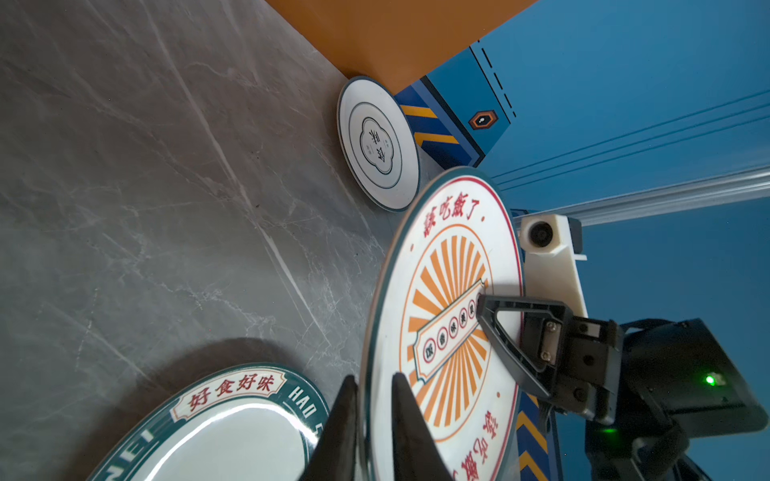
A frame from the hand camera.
### Pulling the lettered plate @ (x=239, y=428) toward the side edge of the photo it's farthest from: right or left?
right

### If I push the lettered plate @ (x=239, y=428) from its left side, will it move toward the centre or away from the centre of the photo?
toward the centre

